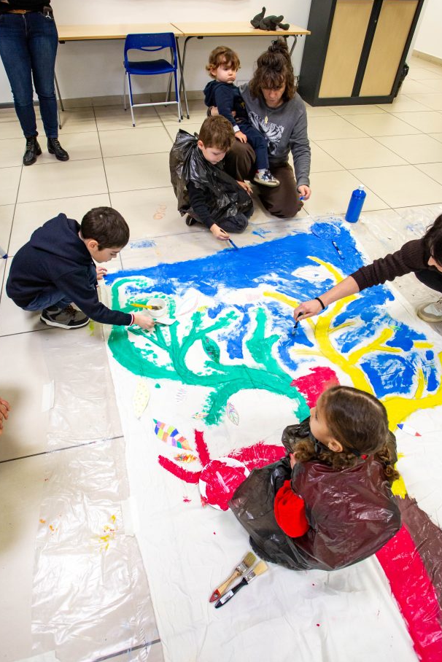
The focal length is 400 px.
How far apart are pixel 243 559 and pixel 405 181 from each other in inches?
118

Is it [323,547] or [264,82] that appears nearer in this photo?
[323,547]

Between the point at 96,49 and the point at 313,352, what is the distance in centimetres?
371

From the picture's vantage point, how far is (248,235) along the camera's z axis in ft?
8.25

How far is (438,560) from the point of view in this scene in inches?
46.6

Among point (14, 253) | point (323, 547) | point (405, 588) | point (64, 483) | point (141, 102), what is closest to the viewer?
point (323, 547)

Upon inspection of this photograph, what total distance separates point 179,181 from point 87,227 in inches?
37.4

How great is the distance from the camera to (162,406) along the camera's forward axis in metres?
1.57

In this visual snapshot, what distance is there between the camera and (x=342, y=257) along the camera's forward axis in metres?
2.36

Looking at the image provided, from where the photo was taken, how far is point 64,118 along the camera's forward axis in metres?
3.92

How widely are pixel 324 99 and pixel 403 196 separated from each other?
2.13 metres

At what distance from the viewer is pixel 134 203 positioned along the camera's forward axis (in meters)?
2.76

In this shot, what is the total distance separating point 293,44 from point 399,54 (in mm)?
1204

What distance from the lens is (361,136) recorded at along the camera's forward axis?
12.5 feet

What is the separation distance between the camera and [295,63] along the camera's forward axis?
4535mm

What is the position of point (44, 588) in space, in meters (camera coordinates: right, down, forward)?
(-0.50, 0.74, 1.12)

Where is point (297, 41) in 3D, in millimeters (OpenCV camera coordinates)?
(814, -3071, 4384)

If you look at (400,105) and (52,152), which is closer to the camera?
(52,152)

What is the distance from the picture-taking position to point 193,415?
1.54 metres

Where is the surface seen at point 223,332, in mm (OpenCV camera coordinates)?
(12, 11, 1870)

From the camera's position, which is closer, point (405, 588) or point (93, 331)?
point (405, 588)

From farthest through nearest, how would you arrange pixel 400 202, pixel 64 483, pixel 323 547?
1. pixel 400 202
2. pixel 64 483
3. pixel 323 547

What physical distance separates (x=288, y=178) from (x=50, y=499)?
7.57 ft
